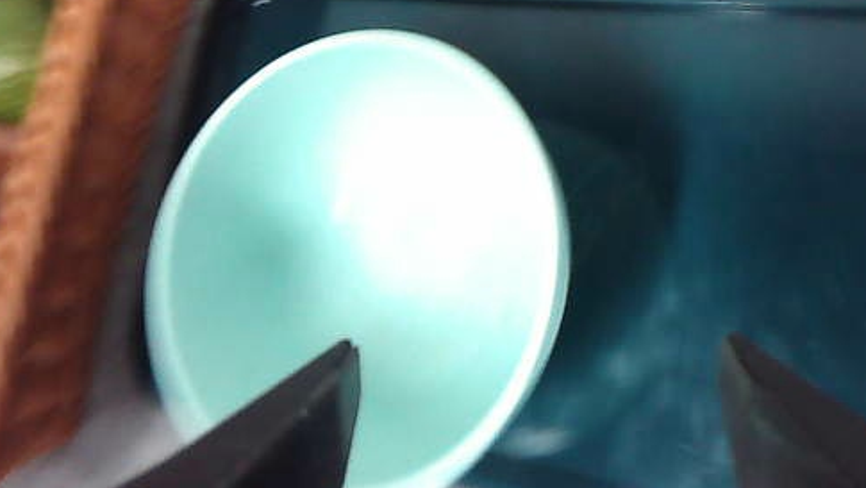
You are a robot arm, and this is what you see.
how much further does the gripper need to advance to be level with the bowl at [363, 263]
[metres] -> 0.131 metres more.
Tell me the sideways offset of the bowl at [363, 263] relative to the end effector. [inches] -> Probably 2.3 inches to the left.
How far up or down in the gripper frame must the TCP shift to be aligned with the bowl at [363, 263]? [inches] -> The gripper should go 2.0 inches down.
